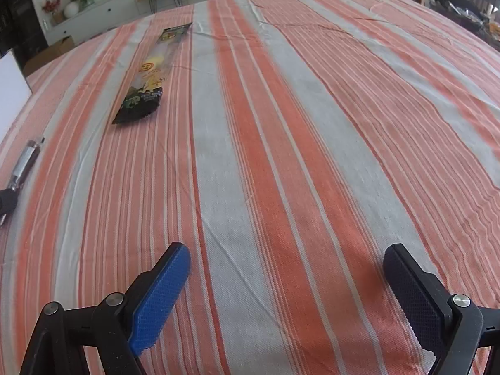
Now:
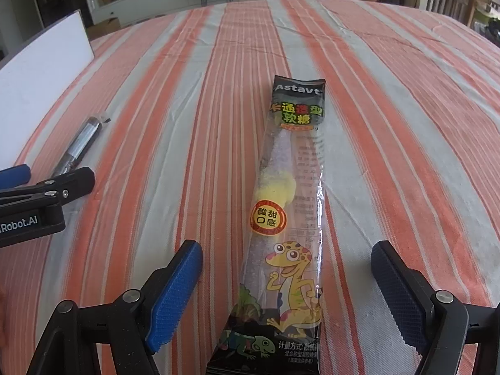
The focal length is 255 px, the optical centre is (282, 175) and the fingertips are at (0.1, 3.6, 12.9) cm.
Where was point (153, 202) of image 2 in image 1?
[62, 250]
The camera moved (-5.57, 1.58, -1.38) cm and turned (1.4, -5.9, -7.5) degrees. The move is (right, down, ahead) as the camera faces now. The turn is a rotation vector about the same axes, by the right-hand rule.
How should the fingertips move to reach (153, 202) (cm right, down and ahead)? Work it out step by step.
Same point in image 1: (62, 250)
Lens distortion: too large to triangulate
Depth by eye: about 13.9 cm
Right of the camera: about -7.8 cm
Down from the camera: about 1.6 cm
From the fingertips = (right, down, depth) - fingertips = (-7.8, 1.6, 13.9) - (0.1, 3.6, 12.9) = (-7.9, -2.0, 1.0) cm
Is that point where the fingertips would close? no
